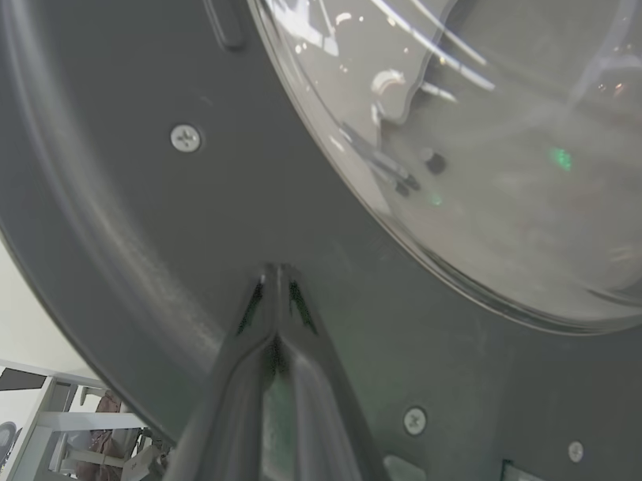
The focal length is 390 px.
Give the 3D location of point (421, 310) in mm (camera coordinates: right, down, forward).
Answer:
(29, 20, 117)

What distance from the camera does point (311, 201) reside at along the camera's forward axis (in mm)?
108

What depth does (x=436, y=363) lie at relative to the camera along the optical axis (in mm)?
115

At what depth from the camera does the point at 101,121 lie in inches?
3.43

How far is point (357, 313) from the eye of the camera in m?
0.110

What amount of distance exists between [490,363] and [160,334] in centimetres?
9.6

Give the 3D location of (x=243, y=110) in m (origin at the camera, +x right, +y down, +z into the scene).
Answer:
(-0.021, -0.035, 0.103)

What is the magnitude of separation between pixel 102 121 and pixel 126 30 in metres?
0.024

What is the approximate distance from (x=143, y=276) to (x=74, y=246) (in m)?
0.017

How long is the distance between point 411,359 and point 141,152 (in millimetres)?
91

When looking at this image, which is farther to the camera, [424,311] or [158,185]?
[424,311]

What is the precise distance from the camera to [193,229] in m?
0.093

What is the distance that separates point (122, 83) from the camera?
9.0 centimetres

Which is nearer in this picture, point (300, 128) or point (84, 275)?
point (84, 275)

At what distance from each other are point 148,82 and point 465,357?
0.115 meters

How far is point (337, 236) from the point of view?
0.361 feet

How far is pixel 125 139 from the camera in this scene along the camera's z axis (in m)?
0.089

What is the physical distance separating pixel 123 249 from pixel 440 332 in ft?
0.294

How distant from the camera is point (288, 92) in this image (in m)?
0.111

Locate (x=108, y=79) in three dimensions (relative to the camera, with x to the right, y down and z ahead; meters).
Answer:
(-0.051, -0.039, 0.089)

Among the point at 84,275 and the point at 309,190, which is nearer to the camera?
the point at 84,275
